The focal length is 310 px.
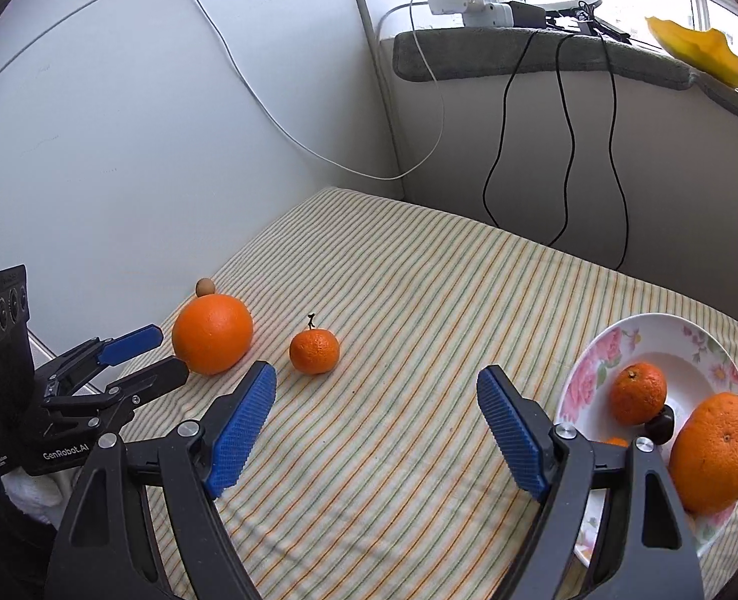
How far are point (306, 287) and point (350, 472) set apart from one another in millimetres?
179

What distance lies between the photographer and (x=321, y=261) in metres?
0.315

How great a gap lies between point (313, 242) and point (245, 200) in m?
0.116

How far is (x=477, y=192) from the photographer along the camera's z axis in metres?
0.433

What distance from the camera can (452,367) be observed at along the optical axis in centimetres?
20.6

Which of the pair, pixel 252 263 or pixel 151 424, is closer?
pixel 151 424

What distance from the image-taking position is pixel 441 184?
1.568ft

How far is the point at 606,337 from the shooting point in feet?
0.491

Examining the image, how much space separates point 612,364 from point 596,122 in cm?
28.0

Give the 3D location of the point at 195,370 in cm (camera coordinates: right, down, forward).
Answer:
(-14.5, 6.1, 22.4)

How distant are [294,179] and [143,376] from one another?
0.339 meters

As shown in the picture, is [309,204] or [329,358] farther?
[309,204]

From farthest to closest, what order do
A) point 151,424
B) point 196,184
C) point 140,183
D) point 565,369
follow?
1. point 196,184
2. point 140,183
3. point 151,424
4. point 565,369

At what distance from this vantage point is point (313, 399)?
216 mm

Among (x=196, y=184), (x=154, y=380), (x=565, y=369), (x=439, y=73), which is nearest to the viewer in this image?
(x=154, y=380)

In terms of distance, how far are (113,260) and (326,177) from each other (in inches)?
12.70

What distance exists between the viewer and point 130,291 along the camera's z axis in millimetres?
281

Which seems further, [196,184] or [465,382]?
[196,184]

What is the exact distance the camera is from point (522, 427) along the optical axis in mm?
75

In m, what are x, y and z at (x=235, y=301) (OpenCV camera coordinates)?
(-0.115, 0.002, 0.247)

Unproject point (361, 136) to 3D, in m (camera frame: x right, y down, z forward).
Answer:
(-0.014, -0.265, 0.449)

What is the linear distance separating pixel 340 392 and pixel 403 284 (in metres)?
0.108

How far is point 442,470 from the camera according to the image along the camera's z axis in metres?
0.161
